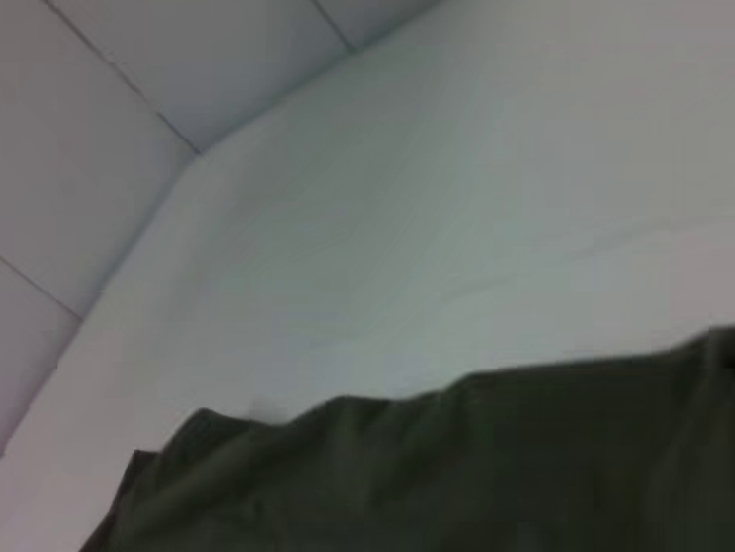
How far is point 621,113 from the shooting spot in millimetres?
487

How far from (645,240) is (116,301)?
792 mm

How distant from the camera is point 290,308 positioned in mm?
624

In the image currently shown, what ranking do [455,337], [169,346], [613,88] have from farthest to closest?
[169,346], [613,88], [455,337]

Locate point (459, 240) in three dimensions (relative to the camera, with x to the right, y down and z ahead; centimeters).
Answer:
(6.5, -2.5, 51.3)

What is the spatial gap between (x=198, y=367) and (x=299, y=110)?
0.500 meters

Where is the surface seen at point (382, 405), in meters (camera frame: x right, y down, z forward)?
(0.009, 0.078, 0.439)

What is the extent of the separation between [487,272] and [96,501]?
39.9 centimetres

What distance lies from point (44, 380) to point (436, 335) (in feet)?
2.422

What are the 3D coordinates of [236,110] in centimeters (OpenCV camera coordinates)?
(-21.5, -27.1, 119.4)

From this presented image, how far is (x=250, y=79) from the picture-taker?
44.76 inches

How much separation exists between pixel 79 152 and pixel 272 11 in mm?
375

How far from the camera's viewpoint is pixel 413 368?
44.6 centimetres

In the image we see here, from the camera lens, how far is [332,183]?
75.8 cm

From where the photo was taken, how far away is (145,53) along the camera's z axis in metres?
1.159

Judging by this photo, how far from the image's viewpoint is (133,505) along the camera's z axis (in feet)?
1.867

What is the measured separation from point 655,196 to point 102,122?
988 mm

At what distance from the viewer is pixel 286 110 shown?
1095mm

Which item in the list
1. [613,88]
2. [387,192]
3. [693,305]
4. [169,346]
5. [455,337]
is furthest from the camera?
[169,346]

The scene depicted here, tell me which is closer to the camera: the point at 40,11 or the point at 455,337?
the point at 455,337

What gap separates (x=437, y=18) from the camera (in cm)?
90.7

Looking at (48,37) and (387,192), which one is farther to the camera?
(48,37)

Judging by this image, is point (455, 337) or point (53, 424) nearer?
point (455, 337)
